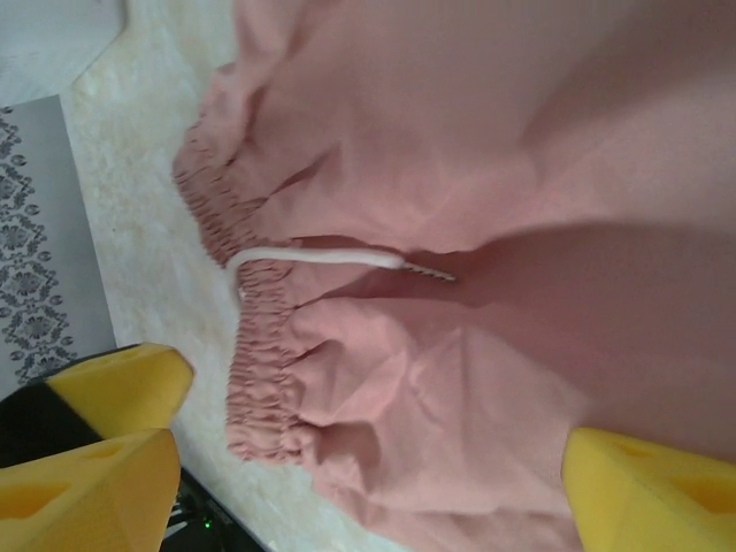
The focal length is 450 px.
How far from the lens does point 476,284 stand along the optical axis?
143 millimetres

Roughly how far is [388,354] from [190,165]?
0.376 ft

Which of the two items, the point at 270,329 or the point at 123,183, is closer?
the point at 270,329

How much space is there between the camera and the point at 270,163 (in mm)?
172

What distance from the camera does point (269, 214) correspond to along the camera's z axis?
0.581 ft

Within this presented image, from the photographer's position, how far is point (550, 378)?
113mm

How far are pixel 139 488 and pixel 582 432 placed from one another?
8.2 centimetres

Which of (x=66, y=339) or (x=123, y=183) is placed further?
(x=66, y=339)

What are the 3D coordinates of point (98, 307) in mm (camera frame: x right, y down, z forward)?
(-376, 37, 624)

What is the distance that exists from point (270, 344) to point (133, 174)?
0.291m

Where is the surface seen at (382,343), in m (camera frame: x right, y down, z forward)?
(0.005, 0.022, 0.159)

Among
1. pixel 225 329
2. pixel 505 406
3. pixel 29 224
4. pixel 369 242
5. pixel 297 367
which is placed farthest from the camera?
pixel 29 224

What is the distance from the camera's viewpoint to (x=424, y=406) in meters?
0.146

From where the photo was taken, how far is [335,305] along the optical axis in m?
0.173

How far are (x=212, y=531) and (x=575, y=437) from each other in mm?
451

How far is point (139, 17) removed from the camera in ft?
1.041

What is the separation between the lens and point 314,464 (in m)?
0.173
